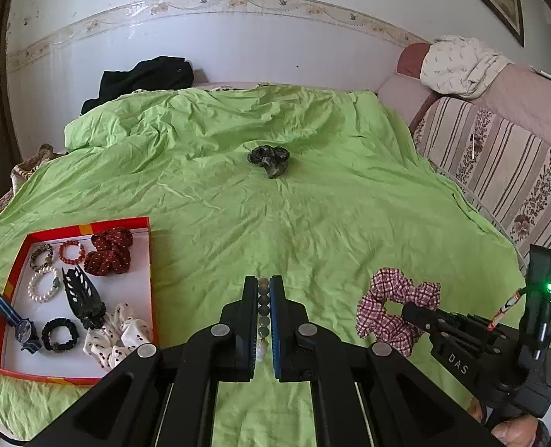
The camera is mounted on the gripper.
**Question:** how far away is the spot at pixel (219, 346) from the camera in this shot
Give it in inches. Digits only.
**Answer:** 2.9

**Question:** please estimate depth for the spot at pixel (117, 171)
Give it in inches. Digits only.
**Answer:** 19.2

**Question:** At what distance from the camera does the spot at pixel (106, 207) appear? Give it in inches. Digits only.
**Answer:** 15.4

